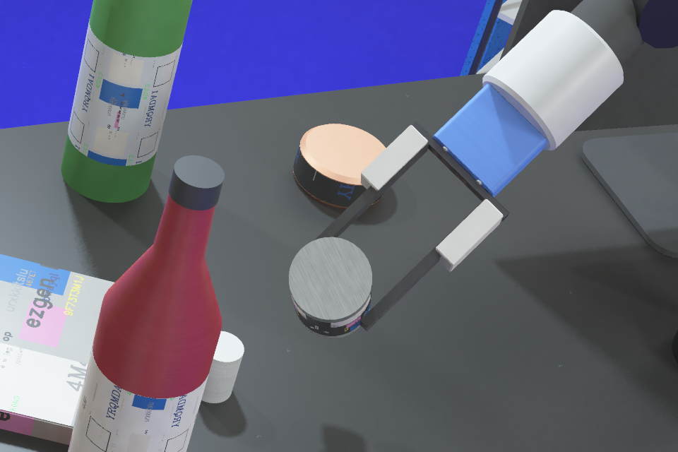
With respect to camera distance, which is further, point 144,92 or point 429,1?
point 429,1

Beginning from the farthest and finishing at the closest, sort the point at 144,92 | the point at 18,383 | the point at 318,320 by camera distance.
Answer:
the point at 144,92 → the point at 18,383 → the point at 318,320

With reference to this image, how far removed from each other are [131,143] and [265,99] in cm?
23.8

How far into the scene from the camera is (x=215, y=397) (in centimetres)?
126.9

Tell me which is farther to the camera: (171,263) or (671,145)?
(671,145)

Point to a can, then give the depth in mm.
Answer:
(335, 162), 1484 mm

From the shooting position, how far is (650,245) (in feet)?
5.14

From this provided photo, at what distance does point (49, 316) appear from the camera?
1.27 m

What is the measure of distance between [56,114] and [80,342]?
1.82 meters

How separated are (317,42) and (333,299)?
7.682 ft

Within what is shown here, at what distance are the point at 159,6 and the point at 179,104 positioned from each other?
1.85 m

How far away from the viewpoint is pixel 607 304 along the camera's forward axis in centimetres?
148.6

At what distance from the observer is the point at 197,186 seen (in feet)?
3.20

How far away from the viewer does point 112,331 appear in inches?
40.68

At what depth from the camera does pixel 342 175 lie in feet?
4.83

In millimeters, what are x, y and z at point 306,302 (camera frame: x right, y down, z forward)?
(-21, 51, 1125)

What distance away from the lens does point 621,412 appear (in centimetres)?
138.2

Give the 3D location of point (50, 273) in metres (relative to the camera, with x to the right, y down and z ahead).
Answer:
(-0.222, 0.037, 1.308)
